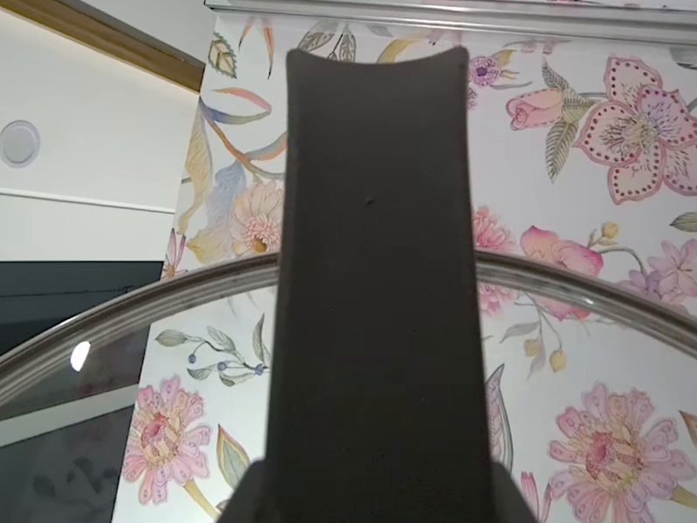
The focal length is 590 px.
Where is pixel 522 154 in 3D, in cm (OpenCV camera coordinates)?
(22.1, -12.9, 72.3)

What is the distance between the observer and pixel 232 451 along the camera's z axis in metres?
0.872

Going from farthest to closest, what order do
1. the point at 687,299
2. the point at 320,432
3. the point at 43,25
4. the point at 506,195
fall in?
the point at 43,25 > the point at 506,195 > the point at 687,299 > the point at 320,432

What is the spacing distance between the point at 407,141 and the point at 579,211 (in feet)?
2.152

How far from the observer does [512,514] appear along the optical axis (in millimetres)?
86

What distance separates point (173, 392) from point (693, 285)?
705 mm

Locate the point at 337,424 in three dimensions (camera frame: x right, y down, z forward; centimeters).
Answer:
(-0.1, 1.9, 8.3)

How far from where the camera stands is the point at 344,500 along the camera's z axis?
0.261 ft

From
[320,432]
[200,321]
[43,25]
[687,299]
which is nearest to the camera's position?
[320,432]

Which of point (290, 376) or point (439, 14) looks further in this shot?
point (439, 14)

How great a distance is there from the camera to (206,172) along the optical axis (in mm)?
898

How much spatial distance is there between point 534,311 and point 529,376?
73mm

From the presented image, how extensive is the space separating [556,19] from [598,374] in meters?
0.397

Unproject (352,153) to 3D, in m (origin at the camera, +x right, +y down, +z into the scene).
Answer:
(0.001, -0.018, 0.101)

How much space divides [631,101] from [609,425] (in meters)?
0.352

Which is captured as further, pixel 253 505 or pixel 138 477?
pixel 138 477

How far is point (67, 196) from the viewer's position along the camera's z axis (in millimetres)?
2013

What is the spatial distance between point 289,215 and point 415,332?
0.027 meters

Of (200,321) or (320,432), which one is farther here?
(200,321)

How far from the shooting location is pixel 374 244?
9.3 cm

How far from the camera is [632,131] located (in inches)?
26.43

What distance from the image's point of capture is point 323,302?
0.089 metres

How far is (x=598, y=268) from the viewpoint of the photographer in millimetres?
692
